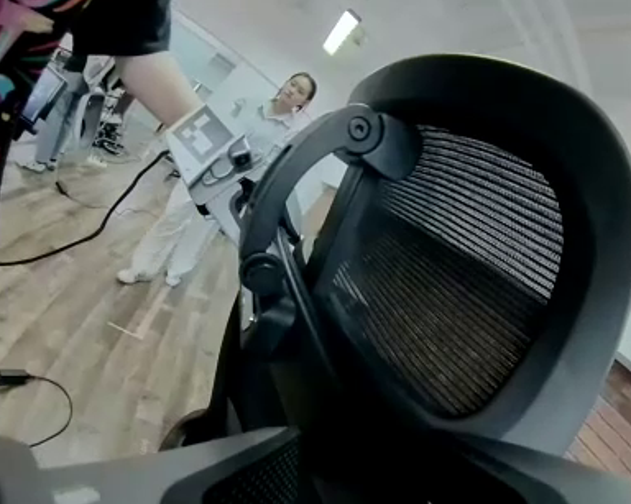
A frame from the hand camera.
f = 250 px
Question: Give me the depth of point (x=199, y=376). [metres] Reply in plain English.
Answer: Point (x=199, y=376) has a depth from the camera of 1.190 m.

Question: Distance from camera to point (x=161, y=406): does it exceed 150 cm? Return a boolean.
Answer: False

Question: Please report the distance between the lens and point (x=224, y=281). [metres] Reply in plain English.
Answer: The estimated depth of point (x=224, y=281) from the camera is 2.239 m.

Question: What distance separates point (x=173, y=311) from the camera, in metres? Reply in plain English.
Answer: Point (x=173, y=311) sits 1.488 m from the camera.

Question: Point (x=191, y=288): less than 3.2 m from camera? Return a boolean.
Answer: True

